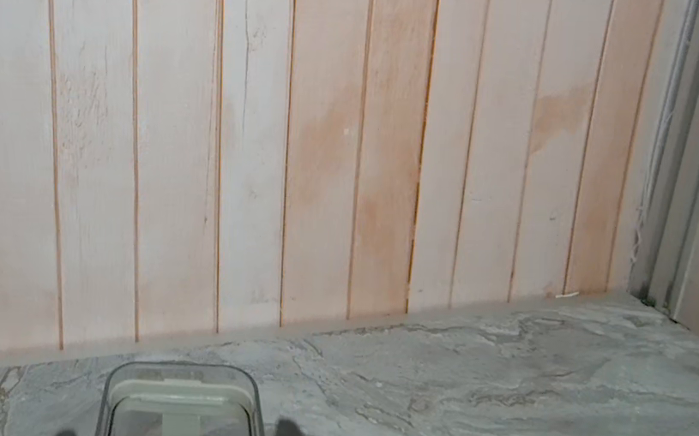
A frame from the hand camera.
distance camera the spot at pixel 612,46
(A) 631 millimetres (B) 2332 millimetres (C) 328 millimetres (D) 1213 millimetres
A

Is the spot at pixel 263,352 or is the spot at pixel 596,322 the farther one from the camera?
(A) the spot at pixel 263,352 (B) the spot at pixel 596,322
B

How do the spot at pixel 683,5 and the spot at pixel 121,62 compare, which is closer to the camera?
(A) the spot at pixel 121,62 (B) the spot at pixel 683,5
A

i need the depth for the spot at pixel 676,9
(A) 647 millimetres (B) 2026 millimetres (C) 1385 millimetres (D) 947 millimetres
A

How much distance separates the camera from the spot at pixel 553,129?
(A) 177 millimetres (B) 93 millimetres (C) 335 millimetres (D) 634 millimetres
D

distance the spot at pixel 121,62 and the spot at pixel 596,322
(A) 491 millimetres (B) 894 millimetres
A

